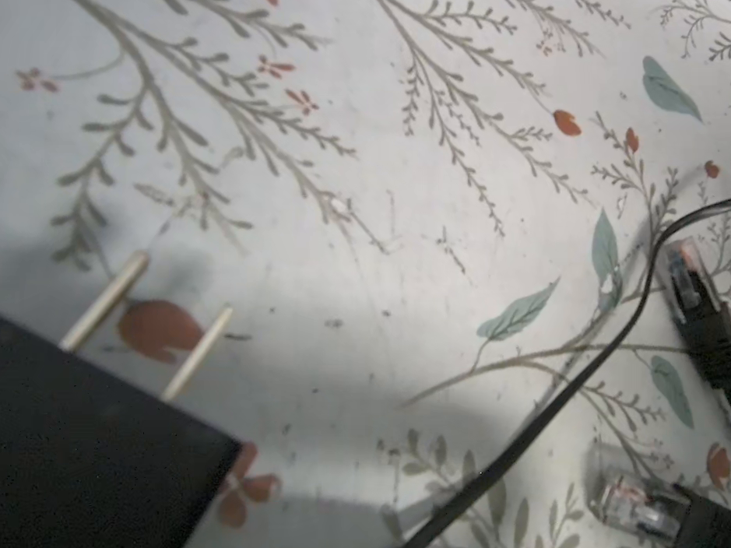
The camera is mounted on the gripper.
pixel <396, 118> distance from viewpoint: 4.9 inches
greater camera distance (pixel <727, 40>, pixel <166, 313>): pixel <727, 40>
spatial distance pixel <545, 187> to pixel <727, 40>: 5.4 inches
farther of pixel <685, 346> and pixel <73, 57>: pixel <685, 346>
